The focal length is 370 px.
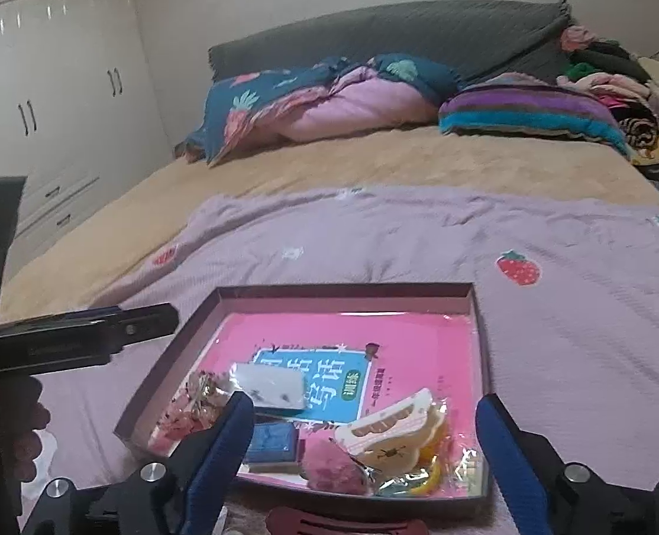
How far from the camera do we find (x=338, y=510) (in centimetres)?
19.4

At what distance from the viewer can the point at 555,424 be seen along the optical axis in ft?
0.72

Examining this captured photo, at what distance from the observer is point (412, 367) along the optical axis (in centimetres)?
31.2

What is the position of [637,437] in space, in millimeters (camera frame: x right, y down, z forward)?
(236, 125, 180)

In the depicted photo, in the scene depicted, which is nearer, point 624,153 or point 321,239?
point 321,239

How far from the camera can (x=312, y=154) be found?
113.3 centimetres

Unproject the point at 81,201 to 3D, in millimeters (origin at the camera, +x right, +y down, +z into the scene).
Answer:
(-1695, -493, 2028)

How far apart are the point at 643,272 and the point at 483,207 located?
278mm

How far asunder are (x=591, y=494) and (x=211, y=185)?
115.5 centimetres

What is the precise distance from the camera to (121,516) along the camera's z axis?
0.06 meters

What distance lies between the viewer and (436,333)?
345 mm

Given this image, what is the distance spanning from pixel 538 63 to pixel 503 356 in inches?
74.31

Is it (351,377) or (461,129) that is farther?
(461,129)

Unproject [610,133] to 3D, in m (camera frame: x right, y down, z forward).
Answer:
(0.862, -0.459, 0.834)

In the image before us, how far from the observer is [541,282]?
367 millimetres

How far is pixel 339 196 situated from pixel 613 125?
3.126 feet

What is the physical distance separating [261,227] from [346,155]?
511 mm

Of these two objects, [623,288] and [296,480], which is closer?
[296,480]

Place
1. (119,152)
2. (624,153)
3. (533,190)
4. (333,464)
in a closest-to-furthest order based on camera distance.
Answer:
(333,464)
(533,190)
(624,153)
(119,152)

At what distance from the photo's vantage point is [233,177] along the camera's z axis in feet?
3.62

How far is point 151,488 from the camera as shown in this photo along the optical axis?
0.07 m

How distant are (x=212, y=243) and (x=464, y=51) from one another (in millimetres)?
1717

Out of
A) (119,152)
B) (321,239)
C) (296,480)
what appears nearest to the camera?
(296,480)
